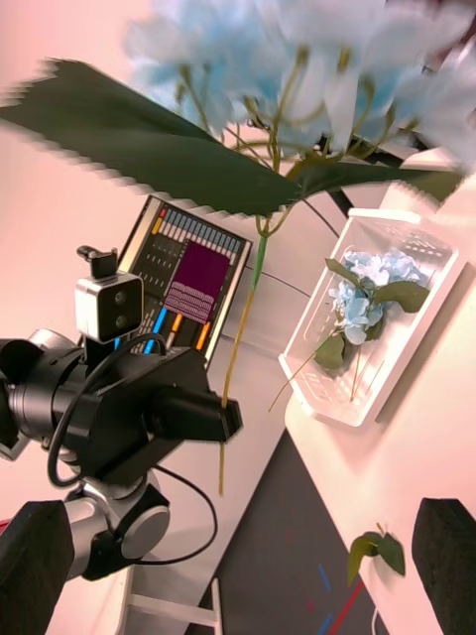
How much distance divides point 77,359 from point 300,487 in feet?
7.307

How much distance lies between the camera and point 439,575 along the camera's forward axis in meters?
0.085

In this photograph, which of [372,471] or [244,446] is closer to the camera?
[372,471]

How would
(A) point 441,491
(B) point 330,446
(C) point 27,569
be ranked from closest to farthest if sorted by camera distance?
1. (C) point 27,569
2. (A) point 441,491
3. (B) point 330,446

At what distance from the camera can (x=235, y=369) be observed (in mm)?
2509

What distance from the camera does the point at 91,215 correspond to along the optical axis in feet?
7.238

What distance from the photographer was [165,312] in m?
2.098

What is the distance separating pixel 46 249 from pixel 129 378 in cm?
223.7

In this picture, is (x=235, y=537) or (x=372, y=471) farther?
(x=235, y=537)

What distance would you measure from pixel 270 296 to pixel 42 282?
4.426 ft

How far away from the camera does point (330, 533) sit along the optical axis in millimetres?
1857

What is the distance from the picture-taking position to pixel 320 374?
0.848m

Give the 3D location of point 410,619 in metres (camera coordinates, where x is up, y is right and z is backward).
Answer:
(-0.375, 0.220, -0.480)

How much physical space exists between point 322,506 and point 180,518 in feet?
3.978

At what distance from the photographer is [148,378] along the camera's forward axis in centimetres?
26.5

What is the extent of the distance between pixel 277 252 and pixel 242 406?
102.8 centimetres

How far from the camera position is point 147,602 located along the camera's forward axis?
2585mm

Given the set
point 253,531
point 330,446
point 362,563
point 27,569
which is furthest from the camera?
point 253,531

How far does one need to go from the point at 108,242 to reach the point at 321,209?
4.117 feet

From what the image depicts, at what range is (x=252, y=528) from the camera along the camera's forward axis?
2.655m

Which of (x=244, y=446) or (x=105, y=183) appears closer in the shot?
(x=105, y=183)

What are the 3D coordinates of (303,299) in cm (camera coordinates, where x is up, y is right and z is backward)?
(12.4, 44.5, -245.0)

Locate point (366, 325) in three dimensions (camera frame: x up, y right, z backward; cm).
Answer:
(-1.3, 24.6, -71.9)
